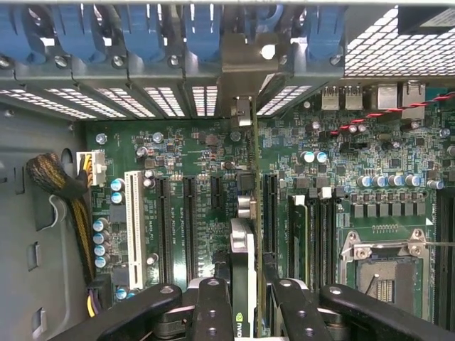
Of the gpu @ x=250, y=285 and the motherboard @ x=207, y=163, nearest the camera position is the gpu.
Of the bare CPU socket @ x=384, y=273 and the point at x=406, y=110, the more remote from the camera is the bare CPU socket @ x=384, y=273.
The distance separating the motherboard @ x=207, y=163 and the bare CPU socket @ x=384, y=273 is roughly 6.6 in.
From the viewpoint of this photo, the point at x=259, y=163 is 8.5 in away.
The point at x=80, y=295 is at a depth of 7.8 in.
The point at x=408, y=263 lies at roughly 8.9 in from the camera.
